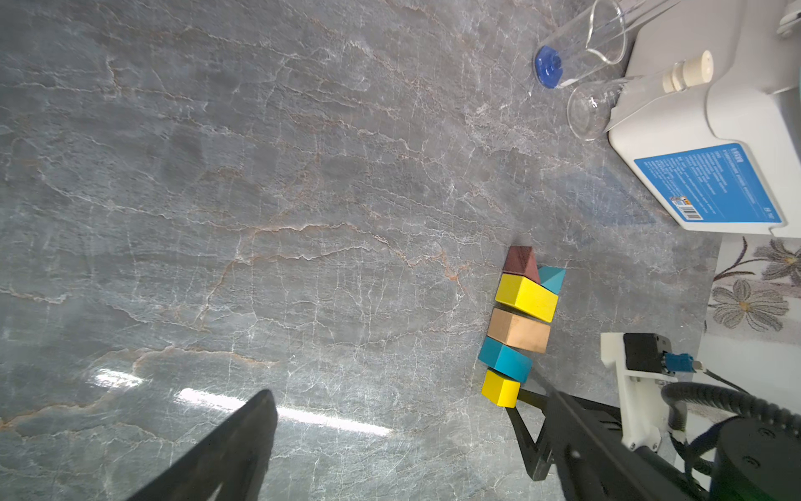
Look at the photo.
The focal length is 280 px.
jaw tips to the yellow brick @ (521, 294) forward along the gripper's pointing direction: 7 inches.
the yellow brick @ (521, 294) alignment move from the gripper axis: 4 inches right, 3 inches down.
